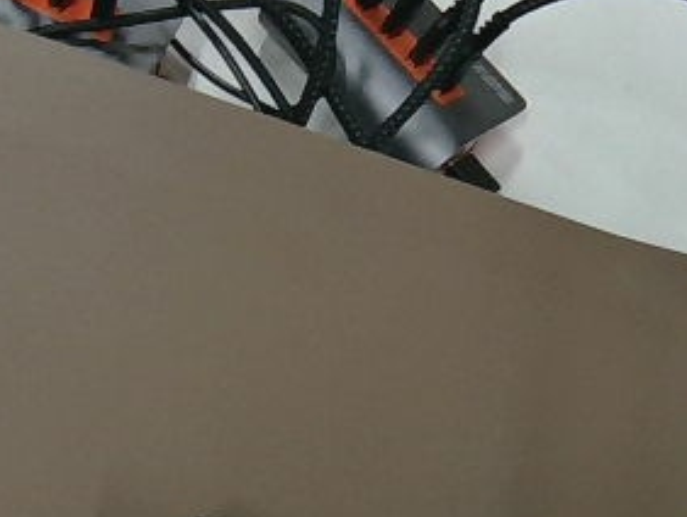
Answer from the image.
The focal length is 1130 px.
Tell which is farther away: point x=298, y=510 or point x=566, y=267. point x=566, y=267
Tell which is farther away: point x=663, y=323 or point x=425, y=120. point x=425, y=120
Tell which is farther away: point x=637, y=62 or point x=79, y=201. point x=637, y=62
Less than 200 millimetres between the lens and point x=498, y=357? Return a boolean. false
